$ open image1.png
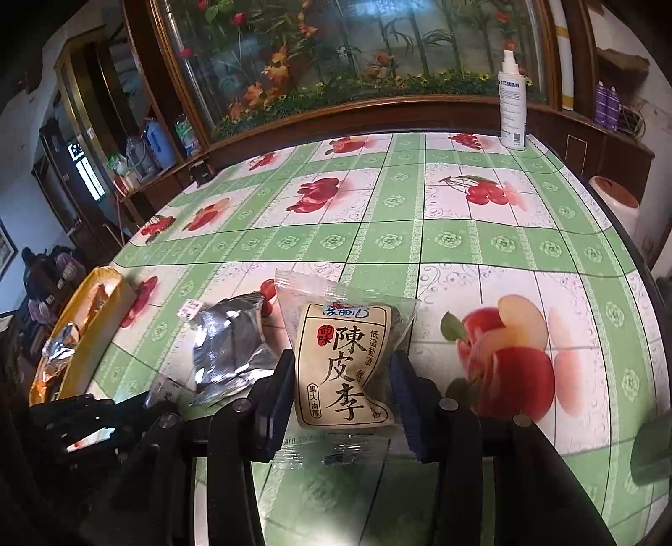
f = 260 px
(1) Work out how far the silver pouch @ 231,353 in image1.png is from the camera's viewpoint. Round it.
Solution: 14 centimetres.
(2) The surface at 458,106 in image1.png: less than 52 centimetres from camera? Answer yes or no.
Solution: No.
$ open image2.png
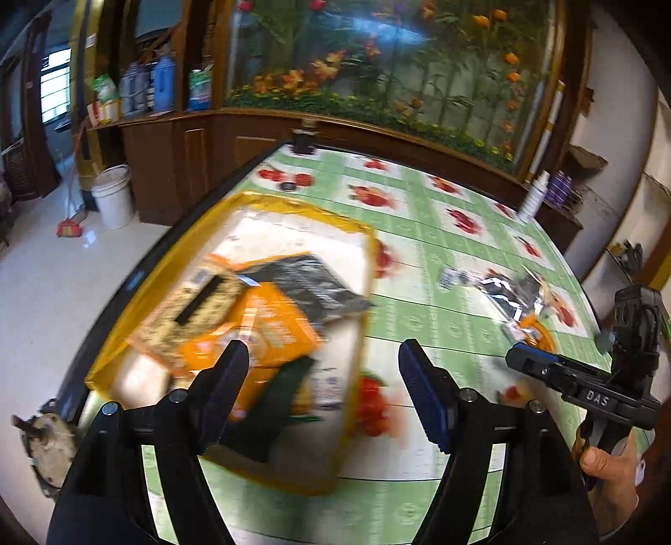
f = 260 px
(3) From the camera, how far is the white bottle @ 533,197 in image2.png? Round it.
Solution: 53 centimetres.
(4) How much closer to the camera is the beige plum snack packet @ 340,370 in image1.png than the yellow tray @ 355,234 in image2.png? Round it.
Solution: 22 centimetres.
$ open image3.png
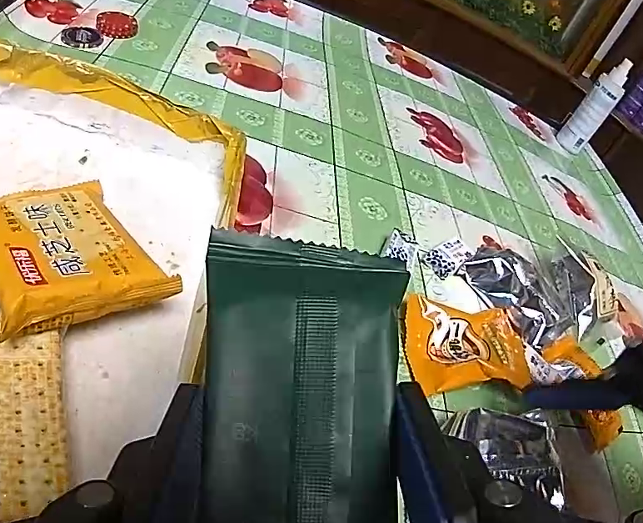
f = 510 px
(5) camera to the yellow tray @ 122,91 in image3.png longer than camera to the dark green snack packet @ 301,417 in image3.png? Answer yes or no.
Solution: Yes.
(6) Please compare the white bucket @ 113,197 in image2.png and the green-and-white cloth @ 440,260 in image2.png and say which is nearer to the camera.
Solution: The green-and-white cloth.
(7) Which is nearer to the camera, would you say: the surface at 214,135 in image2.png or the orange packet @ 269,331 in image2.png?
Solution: The orange packet @ 269,331 in image2.png.
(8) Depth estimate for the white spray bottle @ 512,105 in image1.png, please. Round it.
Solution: 25 centimetres.
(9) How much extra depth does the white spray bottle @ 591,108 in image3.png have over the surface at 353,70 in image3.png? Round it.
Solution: 13 centimetres.
